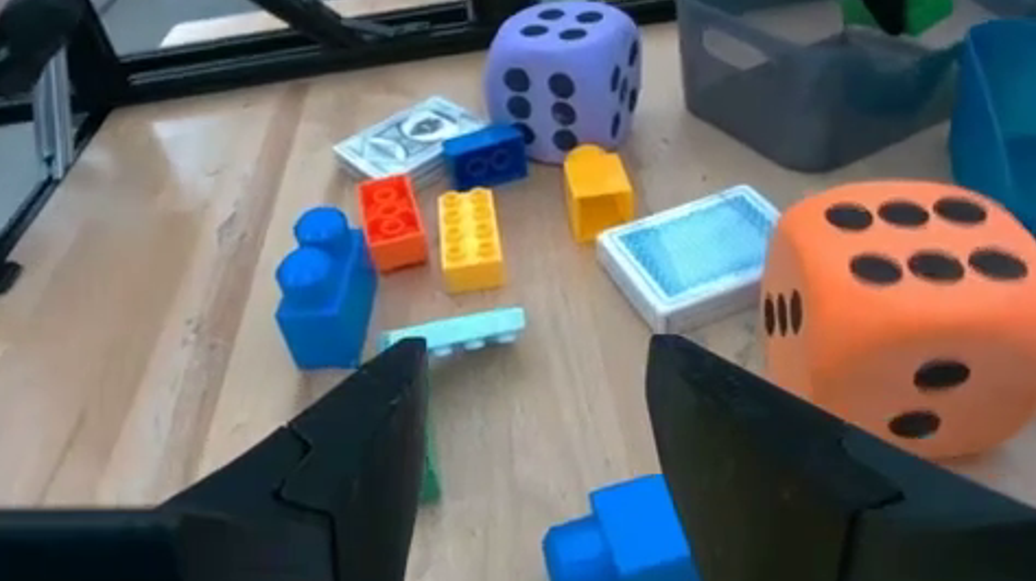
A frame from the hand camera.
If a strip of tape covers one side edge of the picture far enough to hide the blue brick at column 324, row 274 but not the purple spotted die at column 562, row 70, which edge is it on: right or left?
left

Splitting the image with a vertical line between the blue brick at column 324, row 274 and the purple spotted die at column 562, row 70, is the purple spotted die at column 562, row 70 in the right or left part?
right

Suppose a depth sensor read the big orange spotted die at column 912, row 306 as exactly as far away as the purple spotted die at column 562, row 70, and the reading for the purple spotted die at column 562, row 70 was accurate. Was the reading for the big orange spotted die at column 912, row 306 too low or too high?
too high

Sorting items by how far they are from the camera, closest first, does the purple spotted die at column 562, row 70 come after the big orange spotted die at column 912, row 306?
yes

